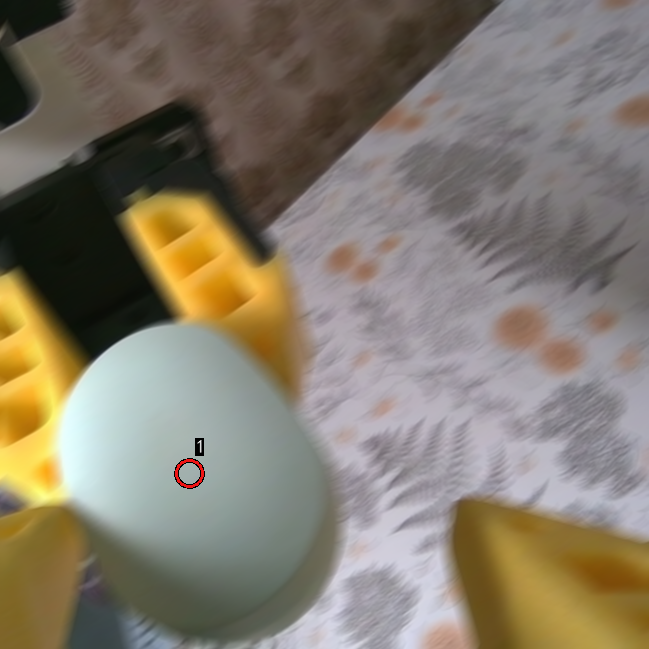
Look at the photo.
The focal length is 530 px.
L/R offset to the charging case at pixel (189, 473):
left: 1.2 centimetres
